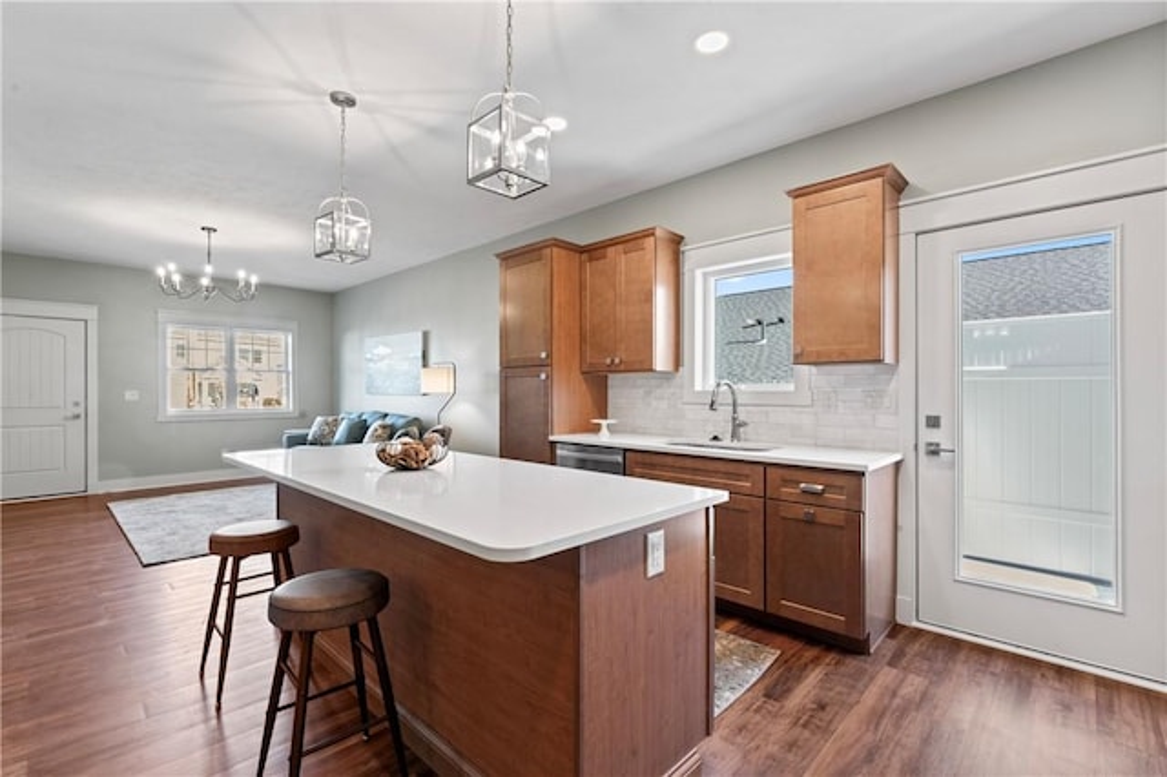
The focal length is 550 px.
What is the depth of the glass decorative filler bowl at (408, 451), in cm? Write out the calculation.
Edges: (375, 453), (449, 443)
True size ≈ 32.1 cm
Apparent size = √((449 - 375)² + (453 - 443)²) = 75 px
Distance = focal length × true size / apparent size = 550 × 32.1 / 75 = 235.4 cm
